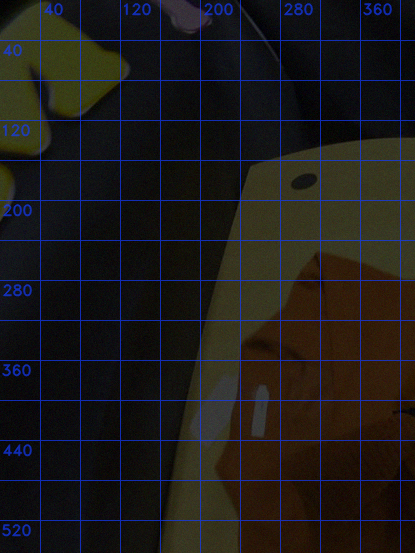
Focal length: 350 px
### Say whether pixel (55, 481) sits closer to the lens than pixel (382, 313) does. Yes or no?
Yes.

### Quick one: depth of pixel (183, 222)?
0.419 m.

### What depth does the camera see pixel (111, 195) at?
0.321 m.

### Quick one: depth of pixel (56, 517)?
0.180 m.

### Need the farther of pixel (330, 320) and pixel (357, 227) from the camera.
Pixel (357, 227).

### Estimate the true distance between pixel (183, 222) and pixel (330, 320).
0.227 m.

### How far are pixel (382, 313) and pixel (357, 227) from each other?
0.151 m.

